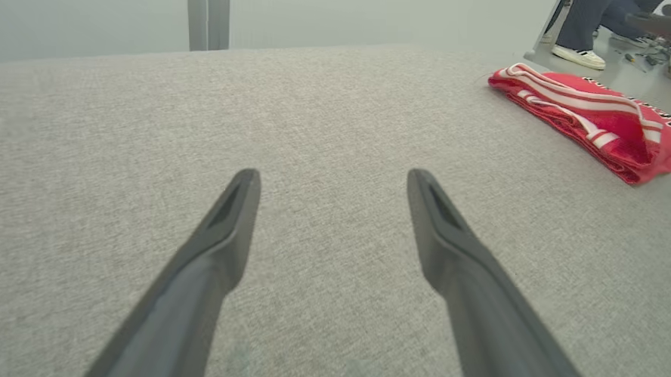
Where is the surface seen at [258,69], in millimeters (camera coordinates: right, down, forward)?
(-74, -115, 345)

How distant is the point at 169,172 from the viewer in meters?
0.208

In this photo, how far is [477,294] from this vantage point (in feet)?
0.239

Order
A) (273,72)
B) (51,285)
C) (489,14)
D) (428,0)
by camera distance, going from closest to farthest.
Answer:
(51,285) < (273,72) < (428,0) < (489,14)

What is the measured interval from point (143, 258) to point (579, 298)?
232 millimetres

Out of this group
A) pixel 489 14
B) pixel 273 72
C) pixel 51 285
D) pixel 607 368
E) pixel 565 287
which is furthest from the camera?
pixel 489 14

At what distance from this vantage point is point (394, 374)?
0.158 metres

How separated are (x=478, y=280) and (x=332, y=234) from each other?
13.0cm

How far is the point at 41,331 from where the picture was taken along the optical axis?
135mm

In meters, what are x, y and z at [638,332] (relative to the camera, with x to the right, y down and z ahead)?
(0.169, 0.080, 0.212)

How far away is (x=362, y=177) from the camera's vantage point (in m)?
0.242

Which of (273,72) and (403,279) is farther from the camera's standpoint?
(273,72)

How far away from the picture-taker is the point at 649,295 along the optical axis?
0.234m

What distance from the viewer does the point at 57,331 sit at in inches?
5.37

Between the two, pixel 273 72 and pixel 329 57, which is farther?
pixel 329 57

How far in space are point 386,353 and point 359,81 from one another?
0.269 m

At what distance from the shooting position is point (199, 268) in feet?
0.239

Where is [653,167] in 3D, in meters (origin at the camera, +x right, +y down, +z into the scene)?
(0.278, -0.018, 0.323)

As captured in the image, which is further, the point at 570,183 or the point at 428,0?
the point at 428,0

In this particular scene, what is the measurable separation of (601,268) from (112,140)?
1.032ft

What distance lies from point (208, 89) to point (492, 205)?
0.231 metres

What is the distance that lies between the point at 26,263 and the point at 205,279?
13.3 cm

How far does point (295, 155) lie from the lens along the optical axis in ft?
0.801
